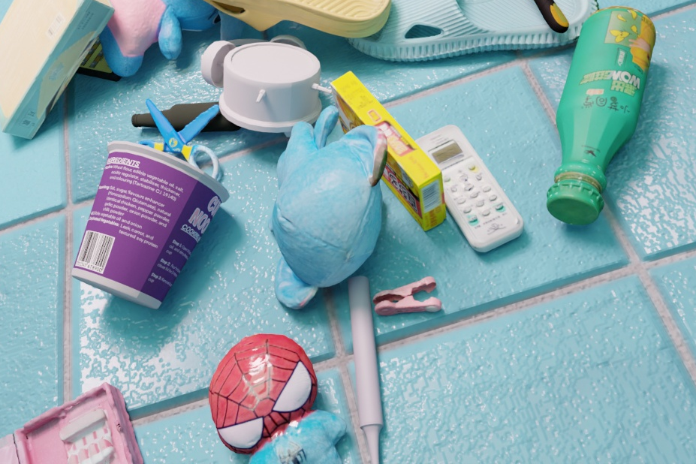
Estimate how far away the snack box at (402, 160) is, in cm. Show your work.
Edges: (332, 81), (446, 218)
Physical size ≈ 16.4 cm
Apparent size = √((446 - 332)² + (218 - 81)²) = 178 px
Focal length ≈ 690 px
Depth = focal length · physical size / apparent size = 690 · 16.4 / 178 = 63.6 cm
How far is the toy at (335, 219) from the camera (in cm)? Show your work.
Edges: (326, 107), (305, 305)
Physical size ≈ 17.8 cm
Apparent size = √((326 - 305)² + (305 - 107)²) = 199 px
Depth = focal length · physical size / apparent size = 690 · 17.8 / 199 = 61.7 cm
